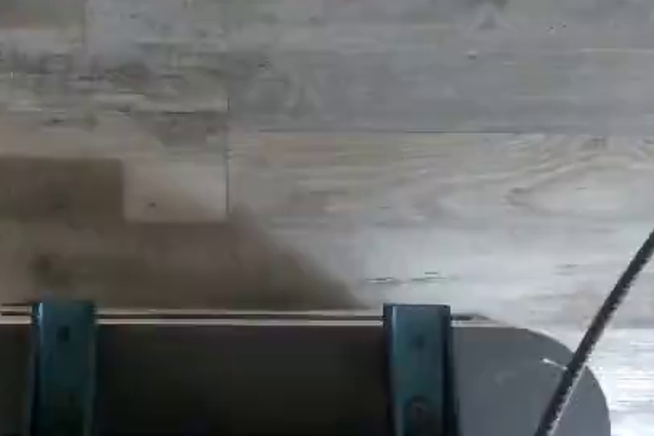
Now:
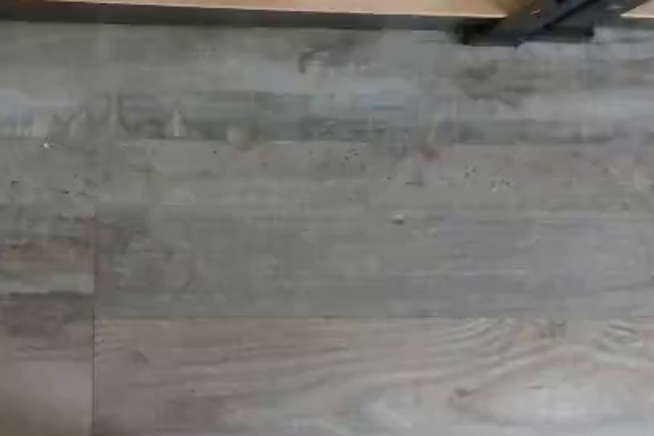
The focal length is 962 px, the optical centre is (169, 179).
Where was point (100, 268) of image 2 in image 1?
[231, 93]
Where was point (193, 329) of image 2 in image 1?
[304, 140]
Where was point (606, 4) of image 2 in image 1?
out of view
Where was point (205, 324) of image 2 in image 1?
[314, 136]
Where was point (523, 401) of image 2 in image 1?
[568, 199]
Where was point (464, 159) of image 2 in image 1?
[528, 6]
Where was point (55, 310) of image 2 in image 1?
[198, 124]
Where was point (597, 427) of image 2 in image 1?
[628, 220]
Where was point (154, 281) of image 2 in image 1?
[274, 103]
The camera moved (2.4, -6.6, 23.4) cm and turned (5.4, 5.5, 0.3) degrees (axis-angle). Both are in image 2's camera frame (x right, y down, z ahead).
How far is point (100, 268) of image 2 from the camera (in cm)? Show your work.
In image 1: (231, 93)
Lens distortion: small
Corrected for the turn = (231, 93) rotated by (-5.4, -5.5, -0.3) degrees = (138, 184)
Disparity in y = 184 - 268 = -84 px
Pixels from centre = 184 - 179 = 5 px
Depth = (focal length * move down - pixels from centre * move ahead) / disparity = (962 * (-6.6) - 5 * 23.4) / (-84) = (-6349.2 - 117) / (-84) = -6466.2 / (-84) = 77.0 cm
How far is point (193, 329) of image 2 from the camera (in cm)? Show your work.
In image 1: (304, 140)
Lens distortion: small
Corrected for the turn = (304, 140) rotated by (-5.4, -5.5, -0.3) degrees = (211, 230)
Disparity in y = 230 - 329 = -99 px
Pixels from centre = 230 - 179 = 51 px
Depth = (focal length * move down - pixels from centre * move ahead) / disparity = (962 * (-6.6) - 51 * 23.4) / (-99) = (-6349.2 - 1193.4) / (-99) = -7542.6 / (-99) = 76.2 cm
